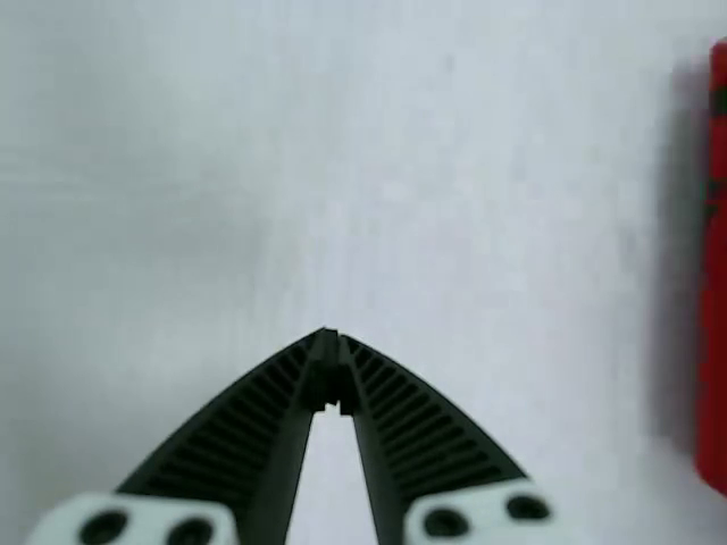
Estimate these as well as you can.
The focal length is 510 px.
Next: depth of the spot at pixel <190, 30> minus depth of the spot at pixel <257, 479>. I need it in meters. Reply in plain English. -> 0.104 metres more distance.
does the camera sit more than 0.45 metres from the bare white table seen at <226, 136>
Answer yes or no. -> no
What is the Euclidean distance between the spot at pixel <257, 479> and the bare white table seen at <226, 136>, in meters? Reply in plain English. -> About 0.140 metres apart.
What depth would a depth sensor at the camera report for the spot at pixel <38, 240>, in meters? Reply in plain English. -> 0.201 metres.
